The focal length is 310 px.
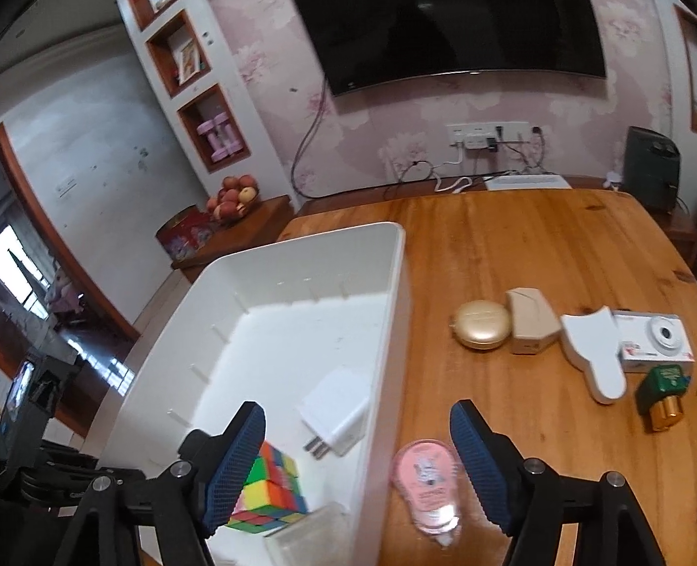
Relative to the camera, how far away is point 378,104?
109.8 cm

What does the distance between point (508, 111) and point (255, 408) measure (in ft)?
4.286

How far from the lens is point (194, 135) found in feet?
4.109

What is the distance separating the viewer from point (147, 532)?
0.159 meters

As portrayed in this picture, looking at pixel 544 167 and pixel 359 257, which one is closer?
pixel 359 257

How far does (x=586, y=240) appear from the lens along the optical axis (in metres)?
0.310

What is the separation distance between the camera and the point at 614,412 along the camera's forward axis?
0.518 ft

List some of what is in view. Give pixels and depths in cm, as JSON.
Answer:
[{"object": "tabletop", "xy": [552, 252], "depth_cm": 31.4}]

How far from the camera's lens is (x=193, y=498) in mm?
58

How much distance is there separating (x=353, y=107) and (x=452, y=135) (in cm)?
41.7

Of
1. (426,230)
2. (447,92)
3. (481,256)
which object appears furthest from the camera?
(447,92)

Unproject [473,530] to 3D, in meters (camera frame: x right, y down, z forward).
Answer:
(0.083, 0.162, 0.141)

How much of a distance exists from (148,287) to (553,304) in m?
2.619

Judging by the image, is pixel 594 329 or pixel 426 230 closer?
pixel 594 329

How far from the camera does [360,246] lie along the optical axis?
1.015 ft

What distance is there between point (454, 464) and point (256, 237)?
3.595 feet

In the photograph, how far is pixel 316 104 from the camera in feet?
3.792

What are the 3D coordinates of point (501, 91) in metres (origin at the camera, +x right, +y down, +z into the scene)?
(0.573, -0.770, 0.909)
